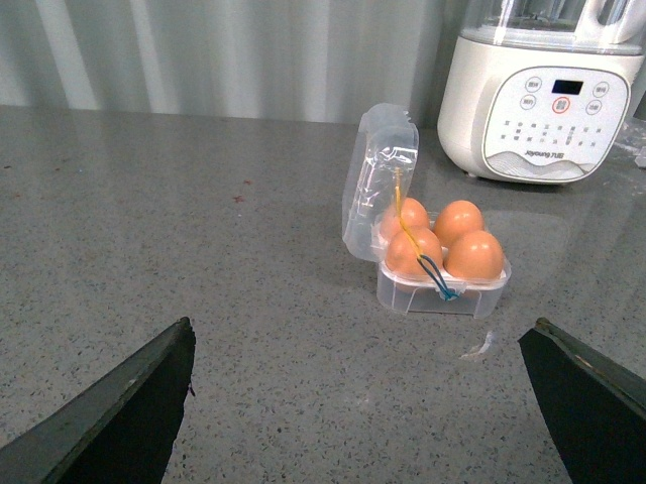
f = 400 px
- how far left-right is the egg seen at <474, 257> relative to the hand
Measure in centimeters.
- In the left-right direction, the egg seen at <474, 257> is displaced from the claw by 10.1 cm right.
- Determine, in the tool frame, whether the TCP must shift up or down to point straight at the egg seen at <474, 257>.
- In the gripper's frame, the vertical direction toward the egg seen at <474, 257> is down.
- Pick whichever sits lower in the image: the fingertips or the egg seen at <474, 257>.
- The fingertips are lower in the image.
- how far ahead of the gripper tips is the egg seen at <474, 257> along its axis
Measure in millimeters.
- Only counting the approach direction, the egg seen at <474, 257> is forward of the fingertip plane by 170 mm.
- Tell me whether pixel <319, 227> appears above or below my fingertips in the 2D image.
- Pixel <319, 227> appears above the fingertips in the 2D image.
